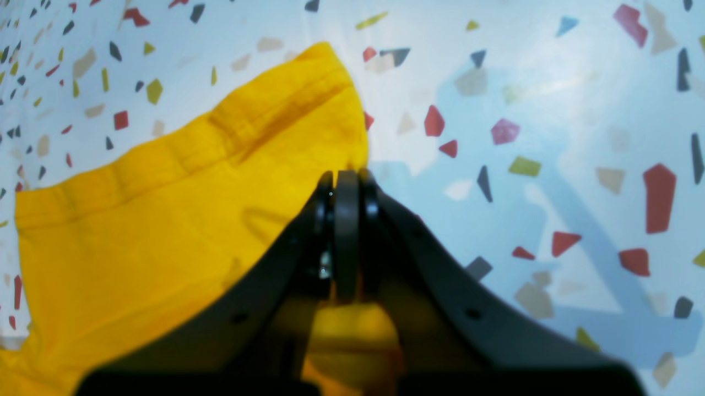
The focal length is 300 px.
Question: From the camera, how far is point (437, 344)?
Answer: ~6.2 cm.

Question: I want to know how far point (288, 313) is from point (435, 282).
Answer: ~3.3 cm.

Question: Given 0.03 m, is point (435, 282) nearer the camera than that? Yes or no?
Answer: No.

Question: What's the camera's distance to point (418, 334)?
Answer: ~7.1 cm.

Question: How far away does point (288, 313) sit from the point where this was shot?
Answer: ~6.8 cm.

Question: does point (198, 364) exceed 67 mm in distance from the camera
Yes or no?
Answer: No.

